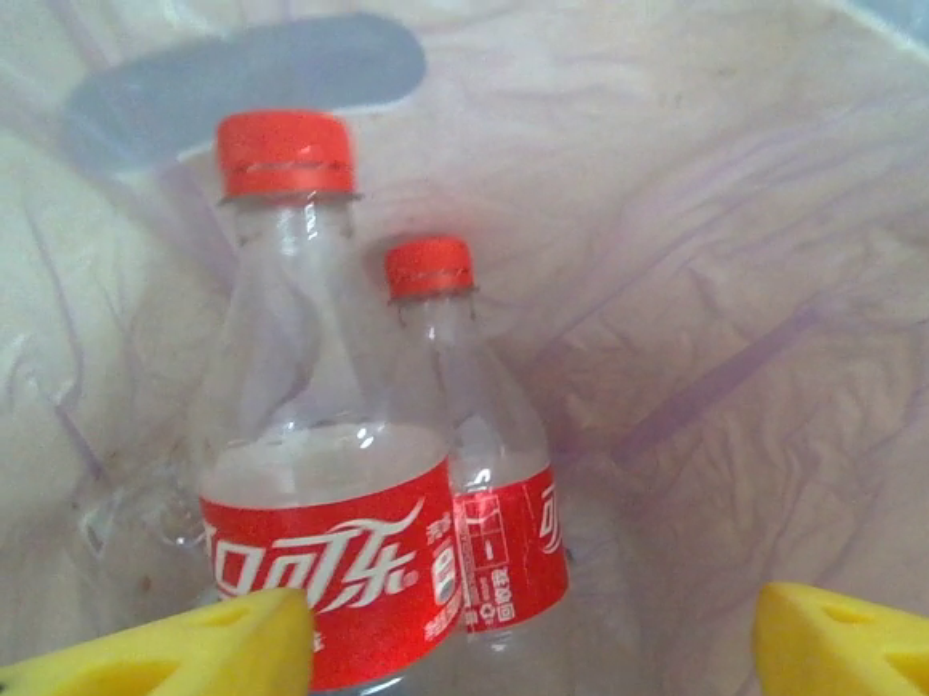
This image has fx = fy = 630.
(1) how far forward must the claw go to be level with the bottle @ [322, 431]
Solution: 6.0 cm
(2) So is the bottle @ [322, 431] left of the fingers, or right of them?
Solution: Left
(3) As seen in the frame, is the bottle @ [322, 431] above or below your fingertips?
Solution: Above
